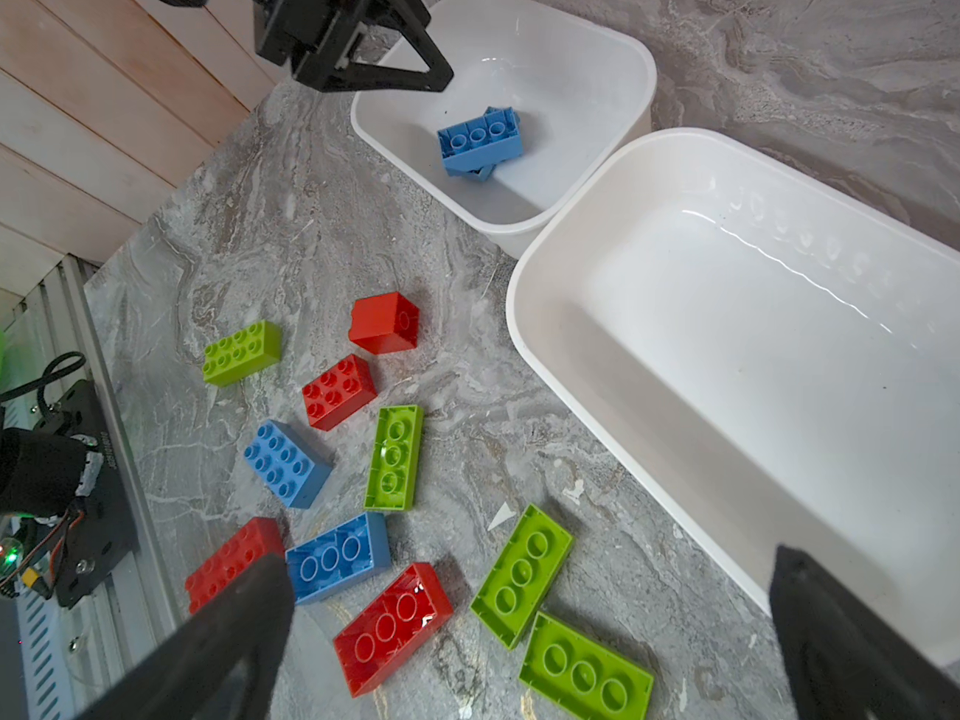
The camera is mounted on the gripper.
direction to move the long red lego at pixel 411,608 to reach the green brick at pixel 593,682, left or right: right
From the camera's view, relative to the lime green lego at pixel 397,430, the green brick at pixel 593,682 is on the right.
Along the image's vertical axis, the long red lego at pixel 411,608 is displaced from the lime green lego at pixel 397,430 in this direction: down.
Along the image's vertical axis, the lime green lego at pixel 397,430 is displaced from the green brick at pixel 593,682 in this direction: up.
